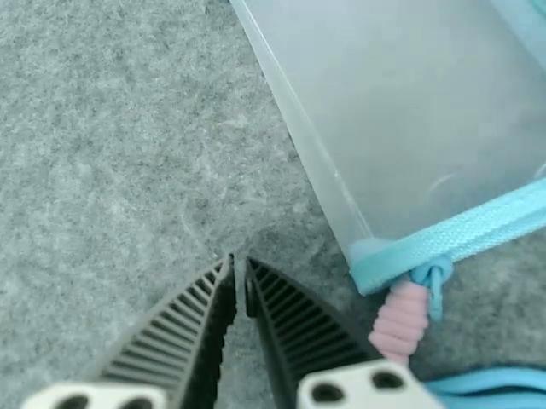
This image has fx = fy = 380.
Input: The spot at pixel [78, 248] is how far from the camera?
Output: The spot at pixel [78, 248] sits about 6.5 inches away.
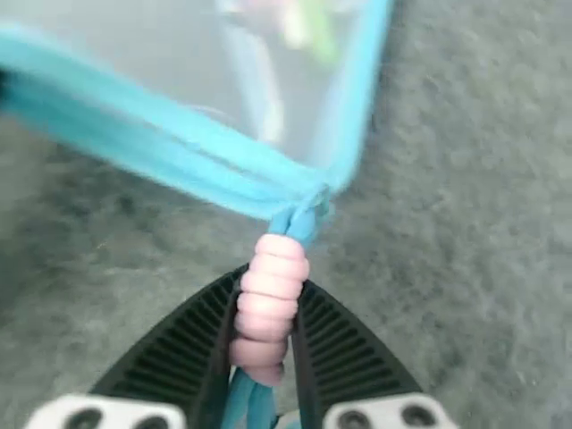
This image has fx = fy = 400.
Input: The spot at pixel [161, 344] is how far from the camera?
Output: The spot at pixel [161, 344] sits about 3.7 inches away.
